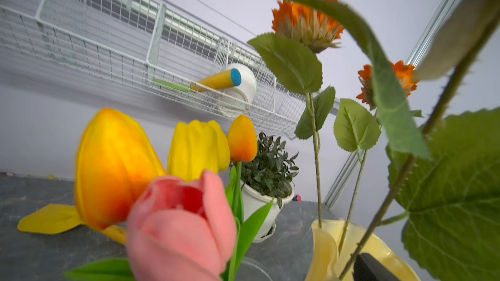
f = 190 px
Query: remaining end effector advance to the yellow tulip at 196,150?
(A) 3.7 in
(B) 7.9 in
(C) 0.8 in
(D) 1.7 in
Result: D
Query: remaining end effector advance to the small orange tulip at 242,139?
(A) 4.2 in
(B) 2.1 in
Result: A
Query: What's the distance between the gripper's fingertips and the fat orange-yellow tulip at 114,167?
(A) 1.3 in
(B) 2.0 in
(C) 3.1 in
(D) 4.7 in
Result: C
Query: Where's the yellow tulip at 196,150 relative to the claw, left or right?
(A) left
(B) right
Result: A
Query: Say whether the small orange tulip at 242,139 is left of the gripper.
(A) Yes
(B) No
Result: A
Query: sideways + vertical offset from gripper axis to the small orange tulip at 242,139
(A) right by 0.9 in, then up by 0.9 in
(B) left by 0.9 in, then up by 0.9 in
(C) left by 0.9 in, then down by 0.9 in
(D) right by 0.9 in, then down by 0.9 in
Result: B
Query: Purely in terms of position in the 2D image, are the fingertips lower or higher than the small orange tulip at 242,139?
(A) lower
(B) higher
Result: A
